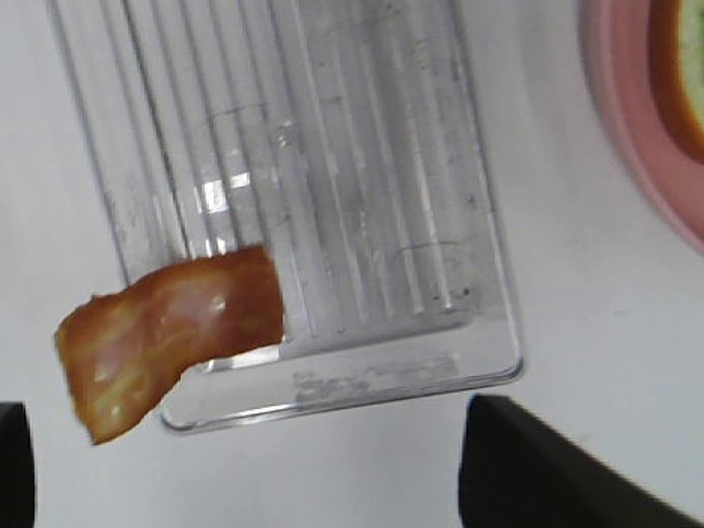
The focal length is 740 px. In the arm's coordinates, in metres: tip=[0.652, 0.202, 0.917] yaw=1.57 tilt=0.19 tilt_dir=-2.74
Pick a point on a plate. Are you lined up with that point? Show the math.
Plate: at (686, 190)
Going straight down, the gripper lands at: (270, 249)
Offset right in the image ≈ 0.154 m
Offset up in the image ≈ 0.029 m
Image right, in the arm's axes = (cos(yaw), sin(yaw)) = (cos(1.57), sin(1.57)) = (0.001, 1.000)
Image up, in the arm's axes = (-sin(yaw), cos(yaw)) = (-1.000, 0.001)
Move = offset right × image right + offset up × image up = 0.154 × (0.001, 1.000) + 0.029 × (-1.000, 0.001) = (-0.029, 0.154) m
New position = tip + move = (0.652, 0.202) + (-0.029, 0.154) = (0.623, 0.356) m
Distance to move = √((-0.029)² + 0.154²) = 0.157 m
Lined up (within 0.02 m)? 0.157 ≥ 0.02, so no
